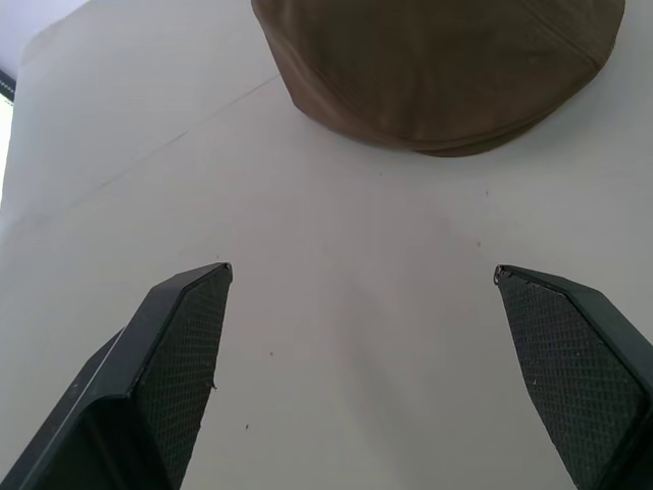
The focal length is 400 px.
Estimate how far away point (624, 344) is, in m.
0.063
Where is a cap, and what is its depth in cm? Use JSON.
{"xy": [439, 61], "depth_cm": 21.2}
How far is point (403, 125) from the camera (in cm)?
22.8
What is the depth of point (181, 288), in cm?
7.5
